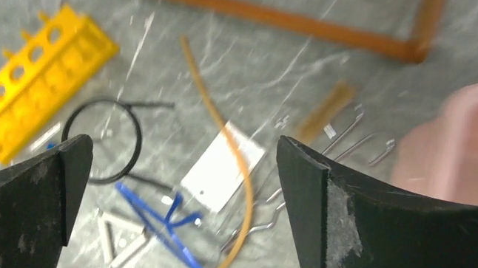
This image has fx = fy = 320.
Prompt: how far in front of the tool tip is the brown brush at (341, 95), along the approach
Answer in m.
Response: 0.175

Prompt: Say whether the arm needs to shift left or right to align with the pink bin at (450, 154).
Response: right

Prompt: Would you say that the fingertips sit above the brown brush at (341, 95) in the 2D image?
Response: no

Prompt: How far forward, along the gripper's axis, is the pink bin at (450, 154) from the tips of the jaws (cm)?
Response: 3.8

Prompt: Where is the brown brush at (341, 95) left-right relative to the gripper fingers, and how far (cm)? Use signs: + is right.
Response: +18.1

